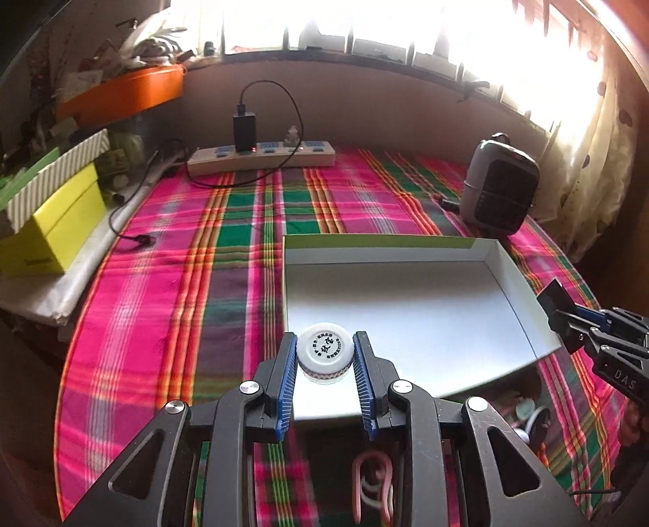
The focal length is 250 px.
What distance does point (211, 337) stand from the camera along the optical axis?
0.17 m

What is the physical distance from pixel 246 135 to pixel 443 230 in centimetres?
34.2

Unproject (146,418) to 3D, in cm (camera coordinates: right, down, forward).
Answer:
(-12.6, 10.1, 12.2)

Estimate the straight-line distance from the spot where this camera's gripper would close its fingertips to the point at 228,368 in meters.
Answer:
0.08

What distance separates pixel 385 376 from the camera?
0.08 m

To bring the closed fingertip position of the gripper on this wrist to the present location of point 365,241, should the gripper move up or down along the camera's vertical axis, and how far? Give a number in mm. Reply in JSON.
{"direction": "up", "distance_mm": 66}

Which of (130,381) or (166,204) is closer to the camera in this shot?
(130,381)

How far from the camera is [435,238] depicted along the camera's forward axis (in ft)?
0.75

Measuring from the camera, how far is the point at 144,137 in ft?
1.06

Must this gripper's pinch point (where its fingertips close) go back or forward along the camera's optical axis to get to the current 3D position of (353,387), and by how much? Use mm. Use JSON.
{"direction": "forward", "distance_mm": 28}

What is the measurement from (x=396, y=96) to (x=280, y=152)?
1.022ft

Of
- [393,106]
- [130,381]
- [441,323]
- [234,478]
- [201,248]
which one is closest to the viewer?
[234,478]

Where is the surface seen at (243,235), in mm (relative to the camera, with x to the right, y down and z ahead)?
(-88, -43, 258)

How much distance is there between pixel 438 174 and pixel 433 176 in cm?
2.6

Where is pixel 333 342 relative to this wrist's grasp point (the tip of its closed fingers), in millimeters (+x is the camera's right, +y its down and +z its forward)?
(4, -4, -19)

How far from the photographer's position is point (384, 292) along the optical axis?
0.719ft

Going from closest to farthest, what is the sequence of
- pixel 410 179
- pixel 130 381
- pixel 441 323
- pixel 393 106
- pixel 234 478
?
pixel 234 478, pixel 130 381, pixel 441 323, pixel 410 179, pixel 393 106

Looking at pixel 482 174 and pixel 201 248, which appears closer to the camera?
pixel 201 248

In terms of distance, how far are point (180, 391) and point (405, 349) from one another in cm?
17.1

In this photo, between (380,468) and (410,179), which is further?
(410,179)

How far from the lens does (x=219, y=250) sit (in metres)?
0.24

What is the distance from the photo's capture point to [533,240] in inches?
13.27

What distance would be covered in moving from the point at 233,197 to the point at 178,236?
0.325 ft

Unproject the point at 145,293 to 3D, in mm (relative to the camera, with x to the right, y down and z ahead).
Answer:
(-171, 16, 194)

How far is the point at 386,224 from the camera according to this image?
0.961 ft

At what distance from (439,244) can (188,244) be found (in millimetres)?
264

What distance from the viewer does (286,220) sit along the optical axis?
28.2cm
